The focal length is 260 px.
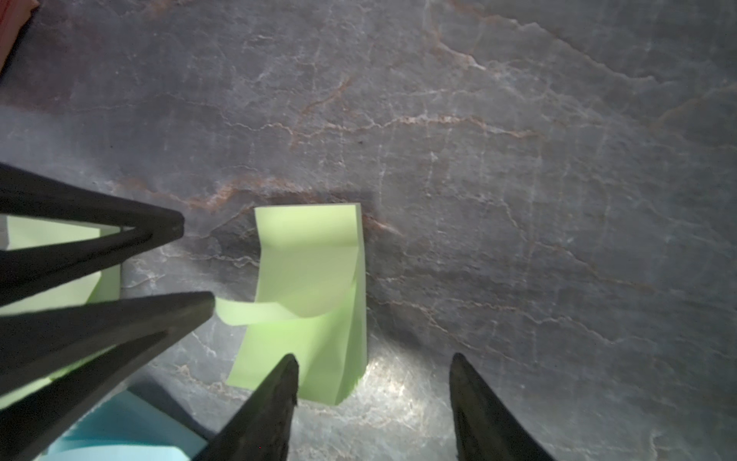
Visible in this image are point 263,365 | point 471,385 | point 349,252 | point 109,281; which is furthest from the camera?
point 109,281

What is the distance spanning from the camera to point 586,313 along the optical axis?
10.8cm

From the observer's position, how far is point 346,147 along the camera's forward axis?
128mm

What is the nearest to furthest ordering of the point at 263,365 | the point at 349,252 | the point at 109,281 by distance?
the point at 263,365 < the point at 349,252 < the point at 109,281

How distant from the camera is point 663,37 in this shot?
0.101 metres

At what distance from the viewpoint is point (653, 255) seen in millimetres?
103

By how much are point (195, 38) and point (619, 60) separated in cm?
20.7

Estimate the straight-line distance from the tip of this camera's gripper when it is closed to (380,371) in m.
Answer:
0.035

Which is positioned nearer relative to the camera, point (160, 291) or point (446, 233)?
point (446, 233)

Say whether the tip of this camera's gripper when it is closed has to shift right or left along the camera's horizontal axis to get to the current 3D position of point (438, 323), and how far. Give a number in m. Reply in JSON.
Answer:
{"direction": "right", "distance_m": 0.031}

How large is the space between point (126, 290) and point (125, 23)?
5.97 inches

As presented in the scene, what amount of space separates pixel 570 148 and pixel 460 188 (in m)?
0.046

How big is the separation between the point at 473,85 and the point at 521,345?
109mm

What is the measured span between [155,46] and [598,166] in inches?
9.37

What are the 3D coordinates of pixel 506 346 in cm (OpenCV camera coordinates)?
(6.0, 5.1, 11.4)

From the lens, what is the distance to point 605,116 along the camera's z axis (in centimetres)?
10.6

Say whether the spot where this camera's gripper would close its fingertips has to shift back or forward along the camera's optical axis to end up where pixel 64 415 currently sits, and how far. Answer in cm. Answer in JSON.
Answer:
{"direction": "back", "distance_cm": 3.1}

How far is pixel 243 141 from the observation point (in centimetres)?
14.0

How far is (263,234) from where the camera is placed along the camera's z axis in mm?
134

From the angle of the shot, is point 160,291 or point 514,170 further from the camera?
point 160,291

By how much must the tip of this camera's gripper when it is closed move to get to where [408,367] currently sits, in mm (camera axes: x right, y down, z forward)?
(18, 13, 28)

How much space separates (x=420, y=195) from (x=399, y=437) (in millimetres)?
109

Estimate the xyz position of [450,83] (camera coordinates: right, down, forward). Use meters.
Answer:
(0.036, -0.060, 0.118)

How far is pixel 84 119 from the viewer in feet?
0.538

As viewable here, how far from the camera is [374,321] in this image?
0.414 ft

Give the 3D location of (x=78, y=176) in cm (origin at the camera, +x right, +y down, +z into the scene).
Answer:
(-18.8, -2.8, 16.5)

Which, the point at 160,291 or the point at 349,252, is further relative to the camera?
the point at 160,291
